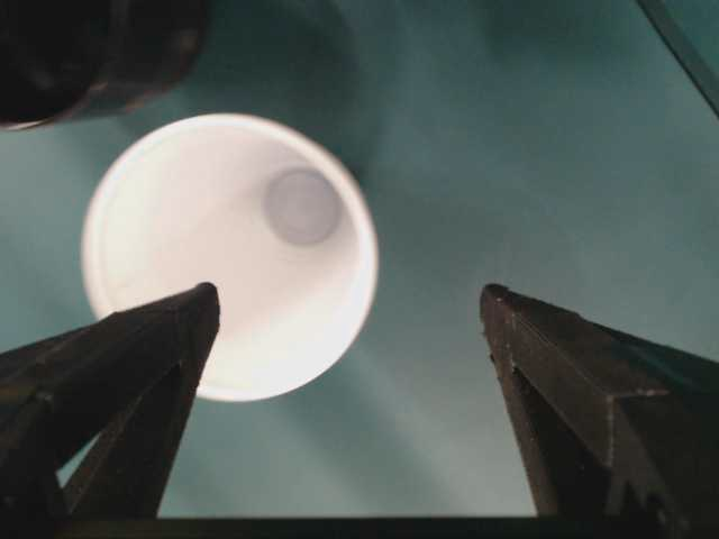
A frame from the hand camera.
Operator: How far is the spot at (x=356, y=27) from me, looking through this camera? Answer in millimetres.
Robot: The range from the camera to the spot at (x=356, y=27) is 233 millimetres.
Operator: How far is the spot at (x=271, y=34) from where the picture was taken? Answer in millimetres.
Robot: The spot at (x=271, y=34) has a depth from the camera of 238 millimetres.
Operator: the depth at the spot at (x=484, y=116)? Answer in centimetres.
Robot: The range from the camera to the spot at (x=484, y=116) is 23.3 centimetres.
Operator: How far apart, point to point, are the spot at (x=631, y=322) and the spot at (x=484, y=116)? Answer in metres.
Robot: The spot at (x=631, y=322) and the spot at (x=484, y=116) are 0.088 metres apart.
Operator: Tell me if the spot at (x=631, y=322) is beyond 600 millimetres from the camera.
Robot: no
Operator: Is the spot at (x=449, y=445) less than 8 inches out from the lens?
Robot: no
